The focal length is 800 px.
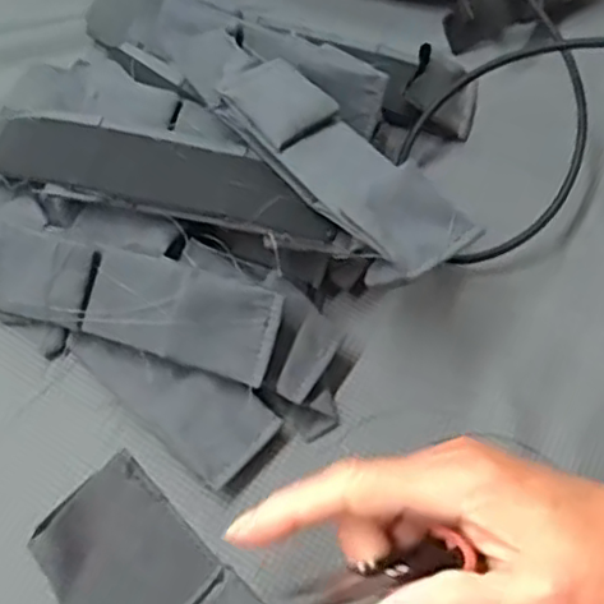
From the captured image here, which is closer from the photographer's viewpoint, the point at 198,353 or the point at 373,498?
the point at 373,498

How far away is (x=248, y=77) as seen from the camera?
41.7 cm

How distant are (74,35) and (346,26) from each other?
0.592 ft

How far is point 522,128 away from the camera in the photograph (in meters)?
0.503

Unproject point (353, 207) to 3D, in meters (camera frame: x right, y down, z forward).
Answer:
(0.024, -0.045, 0.373)

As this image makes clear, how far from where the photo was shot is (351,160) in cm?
39.3

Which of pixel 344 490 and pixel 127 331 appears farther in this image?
pixel 127 331

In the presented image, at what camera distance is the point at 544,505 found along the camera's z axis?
24.9cm

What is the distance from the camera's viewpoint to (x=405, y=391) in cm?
42.2

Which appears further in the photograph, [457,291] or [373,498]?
[457,291]

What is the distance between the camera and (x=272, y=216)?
388 millimetres

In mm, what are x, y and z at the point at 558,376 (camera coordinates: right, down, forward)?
(137, 39, 440)

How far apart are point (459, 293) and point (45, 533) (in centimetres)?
28.0

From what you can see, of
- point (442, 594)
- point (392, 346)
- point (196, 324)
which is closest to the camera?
point (442, 594)

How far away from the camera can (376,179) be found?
381 millimetres

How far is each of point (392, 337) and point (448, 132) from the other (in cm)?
14.7

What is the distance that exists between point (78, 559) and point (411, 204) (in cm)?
21.1

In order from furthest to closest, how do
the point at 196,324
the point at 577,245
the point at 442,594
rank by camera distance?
the point at 577,245 > the point at 196,324 > the point at 442,594

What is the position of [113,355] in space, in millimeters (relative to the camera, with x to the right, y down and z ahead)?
(-96, 27, 403)

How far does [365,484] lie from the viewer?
0.257 m

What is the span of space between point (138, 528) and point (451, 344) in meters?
0.231

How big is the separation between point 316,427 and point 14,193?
19.7 centimetres

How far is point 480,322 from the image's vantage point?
0.450 meters
